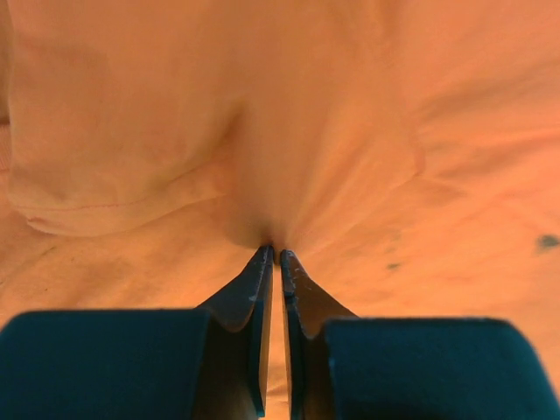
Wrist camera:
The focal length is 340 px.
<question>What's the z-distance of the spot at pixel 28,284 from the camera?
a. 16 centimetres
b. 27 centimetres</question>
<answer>a</answer>
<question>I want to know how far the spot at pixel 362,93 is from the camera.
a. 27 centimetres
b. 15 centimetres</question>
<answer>b</answer>
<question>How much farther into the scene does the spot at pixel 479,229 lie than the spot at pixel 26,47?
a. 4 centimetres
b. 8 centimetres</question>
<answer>b</answer>
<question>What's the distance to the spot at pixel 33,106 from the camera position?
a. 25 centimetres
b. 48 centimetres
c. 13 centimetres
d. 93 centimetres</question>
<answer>c</answer>
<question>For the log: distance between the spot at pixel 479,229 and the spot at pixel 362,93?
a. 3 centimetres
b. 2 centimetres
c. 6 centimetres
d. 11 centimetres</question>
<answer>d</answer>
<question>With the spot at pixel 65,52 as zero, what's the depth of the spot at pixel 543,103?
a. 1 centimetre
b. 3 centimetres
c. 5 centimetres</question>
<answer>c</answer>
